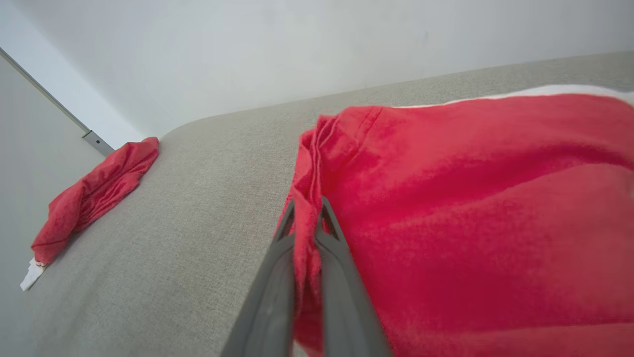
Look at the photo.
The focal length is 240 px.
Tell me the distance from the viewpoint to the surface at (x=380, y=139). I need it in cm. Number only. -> 16.6
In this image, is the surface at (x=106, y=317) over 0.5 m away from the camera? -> no
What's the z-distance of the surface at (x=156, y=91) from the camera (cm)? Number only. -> 75.0
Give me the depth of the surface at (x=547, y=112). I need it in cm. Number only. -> 15.2
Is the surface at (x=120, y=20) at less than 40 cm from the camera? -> no
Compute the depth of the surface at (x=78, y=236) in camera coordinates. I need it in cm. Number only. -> 34.1
